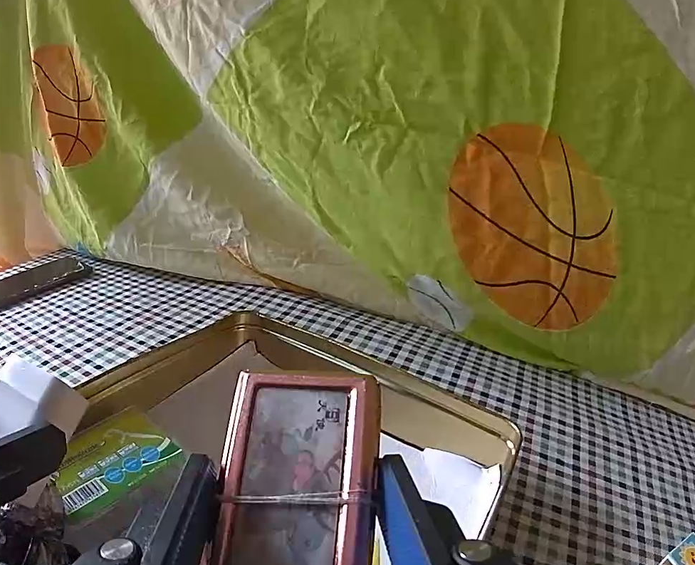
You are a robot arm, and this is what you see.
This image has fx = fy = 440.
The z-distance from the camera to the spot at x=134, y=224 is 446 millimeters.
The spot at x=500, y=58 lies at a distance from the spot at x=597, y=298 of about 204 millimeters.
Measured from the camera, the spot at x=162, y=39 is 376 millimeters away.
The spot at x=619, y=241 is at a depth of 307 millimeters.
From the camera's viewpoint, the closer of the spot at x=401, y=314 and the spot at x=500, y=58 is the spot at x=500, y=58.
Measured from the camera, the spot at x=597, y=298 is 325 millimeters away.
